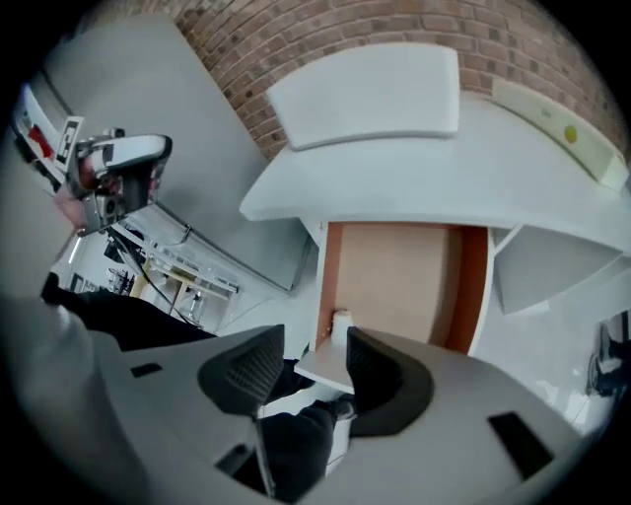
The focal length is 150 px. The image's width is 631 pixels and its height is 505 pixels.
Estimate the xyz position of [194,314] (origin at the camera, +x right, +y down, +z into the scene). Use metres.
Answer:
(-1.184, 0.588, 1.120)

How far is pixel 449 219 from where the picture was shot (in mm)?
79

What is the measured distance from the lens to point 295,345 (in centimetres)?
78.7

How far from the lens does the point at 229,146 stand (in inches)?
18.01

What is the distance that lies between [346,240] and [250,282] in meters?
0.517

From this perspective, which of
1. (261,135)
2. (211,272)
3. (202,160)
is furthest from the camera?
(211,272)

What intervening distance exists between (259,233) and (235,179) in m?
0.256

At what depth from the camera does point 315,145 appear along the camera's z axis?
15.9 cm

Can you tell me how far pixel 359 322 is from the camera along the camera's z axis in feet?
1.047

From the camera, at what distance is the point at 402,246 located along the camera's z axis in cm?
30.0

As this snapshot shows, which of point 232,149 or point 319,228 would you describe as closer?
point 319,228

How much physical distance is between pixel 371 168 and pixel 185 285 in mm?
1726

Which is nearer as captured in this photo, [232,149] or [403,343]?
[403,343]

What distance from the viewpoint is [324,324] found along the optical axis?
0.981 feet

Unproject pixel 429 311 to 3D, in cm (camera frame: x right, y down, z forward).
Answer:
(24.2, 12.7, 26.8)

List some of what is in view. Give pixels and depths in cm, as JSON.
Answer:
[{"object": "desk drawer", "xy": [404, 281], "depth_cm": 29.3}]

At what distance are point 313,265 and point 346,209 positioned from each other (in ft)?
2.832

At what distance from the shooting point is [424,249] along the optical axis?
11.08 inches
